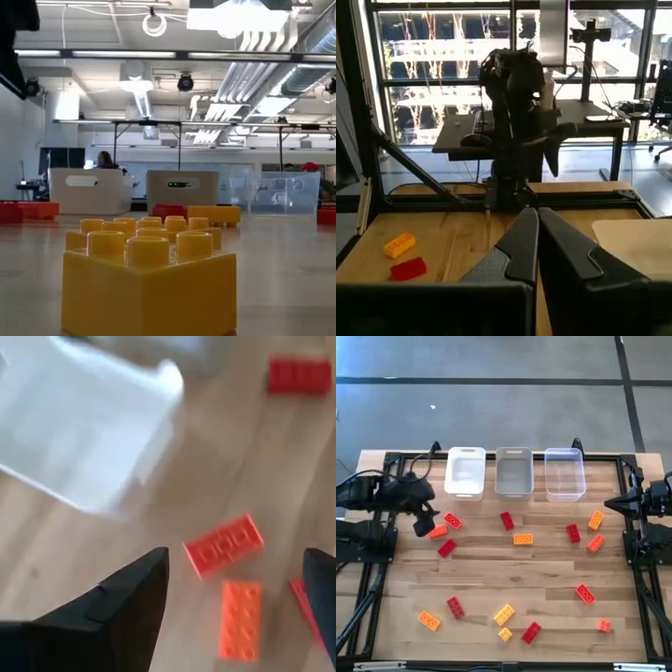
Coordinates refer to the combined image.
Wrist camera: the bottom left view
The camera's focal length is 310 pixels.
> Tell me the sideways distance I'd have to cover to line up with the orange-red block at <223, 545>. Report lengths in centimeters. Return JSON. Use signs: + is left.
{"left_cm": 0.2}
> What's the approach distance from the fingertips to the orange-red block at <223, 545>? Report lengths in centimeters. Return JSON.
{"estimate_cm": 15.0}
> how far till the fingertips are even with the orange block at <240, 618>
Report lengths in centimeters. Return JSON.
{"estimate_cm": 11.4}
